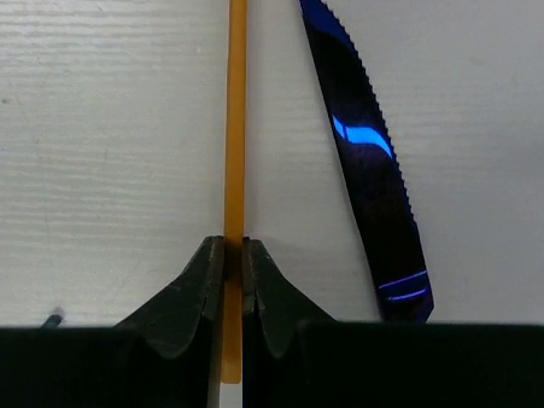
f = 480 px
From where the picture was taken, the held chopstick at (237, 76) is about 147 mm away.
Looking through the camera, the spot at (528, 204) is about 173 mm away.
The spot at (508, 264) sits 175 mm from the camera.
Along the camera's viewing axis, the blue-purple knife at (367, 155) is 158 mm out.
